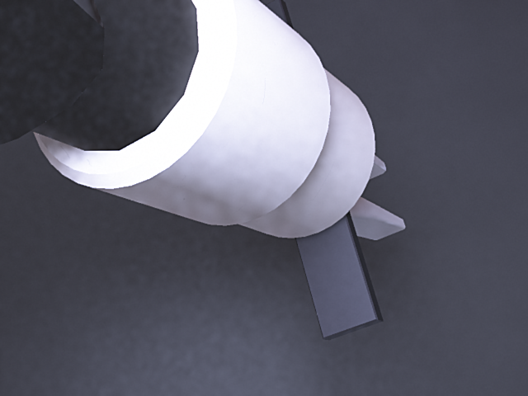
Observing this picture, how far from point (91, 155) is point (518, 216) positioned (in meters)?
0.363

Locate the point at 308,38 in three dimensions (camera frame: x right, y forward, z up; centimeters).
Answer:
(3.0, 53.1, 10.6)

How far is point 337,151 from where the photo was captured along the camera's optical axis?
0.823 ft

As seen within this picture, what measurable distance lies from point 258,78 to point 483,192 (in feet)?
1.105

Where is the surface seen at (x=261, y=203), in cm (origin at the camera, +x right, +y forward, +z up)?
(-0.1, 23.1, -0.2)

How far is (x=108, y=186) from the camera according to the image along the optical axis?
7.88 inches

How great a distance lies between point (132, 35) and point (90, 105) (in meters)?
0.018

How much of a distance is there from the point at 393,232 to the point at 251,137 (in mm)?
163

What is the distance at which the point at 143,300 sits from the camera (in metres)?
0.486

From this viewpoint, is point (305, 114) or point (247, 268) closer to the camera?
point (305, 114)

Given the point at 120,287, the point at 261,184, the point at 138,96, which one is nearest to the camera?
the point at 138,96

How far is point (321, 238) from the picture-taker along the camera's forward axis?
0.282 m

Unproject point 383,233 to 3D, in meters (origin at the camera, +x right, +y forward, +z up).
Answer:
(0.052, 0.350, -0.016)

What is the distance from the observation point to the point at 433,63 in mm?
527

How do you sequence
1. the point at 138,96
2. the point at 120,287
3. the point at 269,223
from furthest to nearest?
the point at 120,287
the point at 269,223
the point at 138,96

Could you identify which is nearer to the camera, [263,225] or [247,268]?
[263,225]

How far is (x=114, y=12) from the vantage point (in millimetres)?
165

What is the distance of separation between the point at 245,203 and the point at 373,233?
129mm

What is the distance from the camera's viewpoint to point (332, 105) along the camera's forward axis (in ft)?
0.811

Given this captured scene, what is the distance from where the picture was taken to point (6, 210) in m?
0.499

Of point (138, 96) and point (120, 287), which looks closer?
point (138, 96)

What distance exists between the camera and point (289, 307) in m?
0.486

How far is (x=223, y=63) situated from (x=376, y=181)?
1.077 ft
